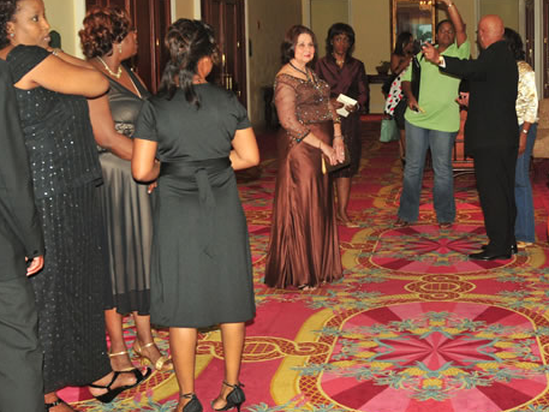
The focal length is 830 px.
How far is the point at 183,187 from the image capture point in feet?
10.5

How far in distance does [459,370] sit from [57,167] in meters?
1.97

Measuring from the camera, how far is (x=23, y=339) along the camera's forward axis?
251 centimetres

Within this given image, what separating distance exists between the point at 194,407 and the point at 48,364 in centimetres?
58

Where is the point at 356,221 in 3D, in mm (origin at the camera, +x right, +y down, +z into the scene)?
(715, 136, 7198)

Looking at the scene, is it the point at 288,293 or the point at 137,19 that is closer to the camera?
the point at 288,293

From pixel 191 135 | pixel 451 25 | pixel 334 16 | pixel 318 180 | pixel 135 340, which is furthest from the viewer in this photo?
pixel 334 16

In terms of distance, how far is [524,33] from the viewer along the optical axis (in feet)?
57.9

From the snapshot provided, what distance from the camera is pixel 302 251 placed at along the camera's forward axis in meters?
5.15

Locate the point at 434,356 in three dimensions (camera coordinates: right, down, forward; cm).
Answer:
(77, 72, 396)

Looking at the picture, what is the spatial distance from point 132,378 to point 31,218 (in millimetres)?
1470

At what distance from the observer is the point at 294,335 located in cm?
435

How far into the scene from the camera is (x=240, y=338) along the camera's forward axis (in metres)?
3.38

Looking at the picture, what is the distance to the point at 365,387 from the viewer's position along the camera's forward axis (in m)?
3.62

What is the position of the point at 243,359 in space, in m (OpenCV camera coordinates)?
(-0.15, 0.74, 4.04)

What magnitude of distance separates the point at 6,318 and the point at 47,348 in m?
0.84

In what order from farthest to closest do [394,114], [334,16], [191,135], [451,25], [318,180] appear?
[334,16], [394,114], [451,25], [318,180], [191,135]

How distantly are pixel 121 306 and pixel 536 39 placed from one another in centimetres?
1229

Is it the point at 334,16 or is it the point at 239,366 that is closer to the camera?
the point at 239,366

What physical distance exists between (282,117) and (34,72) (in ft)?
7.23

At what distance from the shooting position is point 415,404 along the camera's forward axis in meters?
3.41

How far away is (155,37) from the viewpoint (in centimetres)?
981

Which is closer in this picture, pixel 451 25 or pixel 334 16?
pixel 451 25
